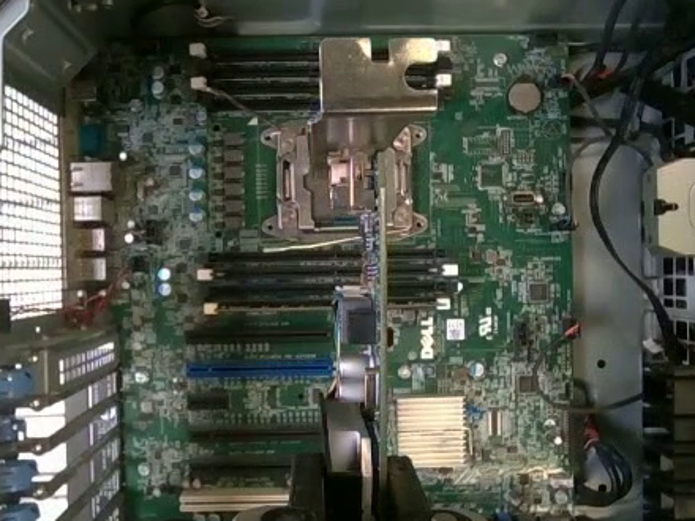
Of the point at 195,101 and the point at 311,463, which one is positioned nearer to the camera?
the point at 311,463

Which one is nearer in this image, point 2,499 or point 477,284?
point 2,499

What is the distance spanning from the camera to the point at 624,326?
1.358 feet

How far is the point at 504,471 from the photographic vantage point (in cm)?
39.6

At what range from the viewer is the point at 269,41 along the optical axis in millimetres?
388

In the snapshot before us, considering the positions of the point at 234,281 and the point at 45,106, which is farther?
the point at 234,281

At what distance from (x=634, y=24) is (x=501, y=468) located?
284mm

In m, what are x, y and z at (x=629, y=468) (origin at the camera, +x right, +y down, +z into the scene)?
(0.174, 0.129, 0.391)

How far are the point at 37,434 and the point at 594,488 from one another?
33.6 centimetres

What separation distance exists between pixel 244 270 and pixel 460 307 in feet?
0.449

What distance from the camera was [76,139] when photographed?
0.368m

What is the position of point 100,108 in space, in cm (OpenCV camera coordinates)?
(-15.4, -9.5, 38.1)

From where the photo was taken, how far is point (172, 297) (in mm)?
382

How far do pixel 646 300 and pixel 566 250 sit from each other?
66mm

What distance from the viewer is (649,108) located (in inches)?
16.23

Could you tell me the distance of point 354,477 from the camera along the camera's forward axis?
0.150 metres

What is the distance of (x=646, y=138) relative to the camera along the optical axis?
412mm

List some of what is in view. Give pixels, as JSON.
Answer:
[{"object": "processor socket", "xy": [332, 174]}]
